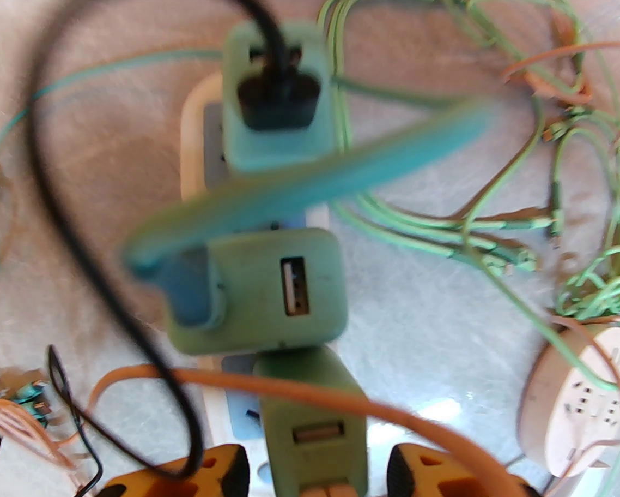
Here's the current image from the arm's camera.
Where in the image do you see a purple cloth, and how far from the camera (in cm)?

I can't answer that: there isn't a purple cloth in the photo.

Give the pixel coordinates of a green plug.

(314, 416)

Let me know the depth of the spot at (306, 4). Answer in a sentence.

The depth is 16 centimeters.

